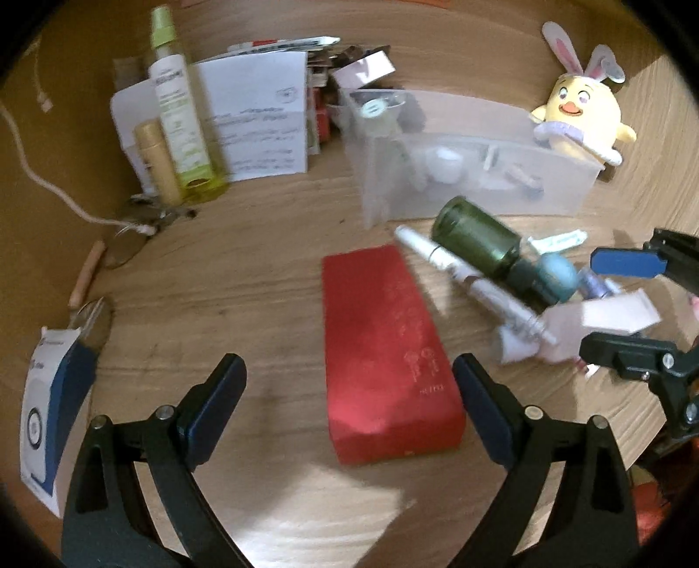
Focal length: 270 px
From the look of it, point [154, 261] is 0.193 meters from the camera.
From the look of it, point [285, 280] is 0.175 meters from the camera.
From the look of it, point [124, 306] is 0.163 meters from the camera.
From the look of it, point [164, 313] is 0.159 meters from the camera.
From the look of it, point [236, 316] is 0.158 meters from the camera.
